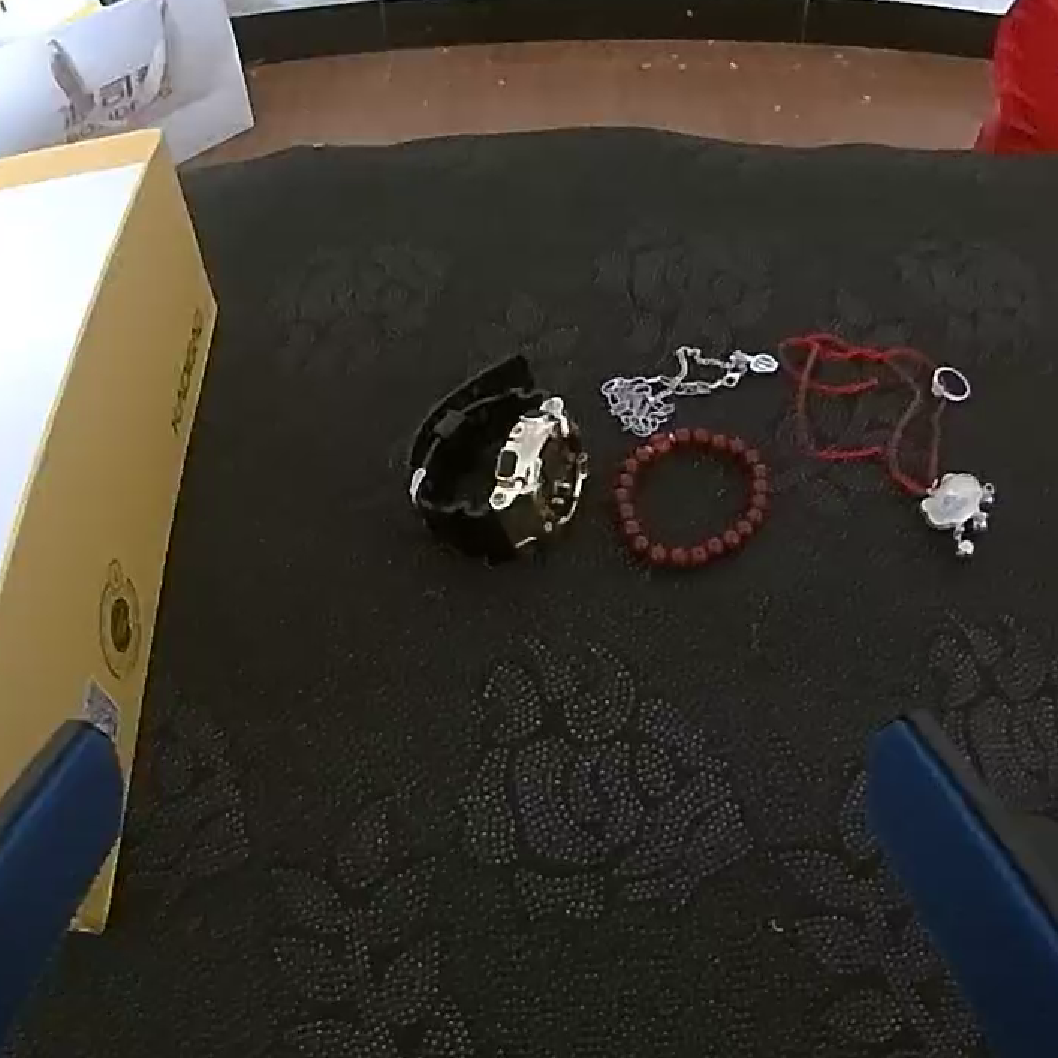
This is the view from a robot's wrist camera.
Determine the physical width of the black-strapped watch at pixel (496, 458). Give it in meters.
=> 0.065 m
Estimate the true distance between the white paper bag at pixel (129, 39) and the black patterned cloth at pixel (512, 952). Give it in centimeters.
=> 127.9 cm
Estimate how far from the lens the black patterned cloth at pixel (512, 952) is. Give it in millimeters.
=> 255 mm
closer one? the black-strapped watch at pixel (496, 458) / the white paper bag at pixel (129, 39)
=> the black-strapped watch
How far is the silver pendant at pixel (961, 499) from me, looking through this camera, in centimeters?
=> 34.3 cm
